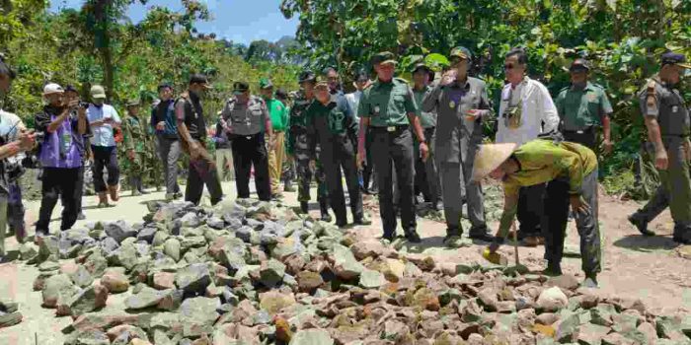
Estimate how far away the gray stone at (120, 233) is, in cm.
574.6
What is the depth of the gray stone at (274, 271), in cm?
452.7
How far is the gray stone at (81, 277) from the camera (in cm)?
466.4
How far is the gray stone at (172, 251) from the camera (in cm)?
521.5
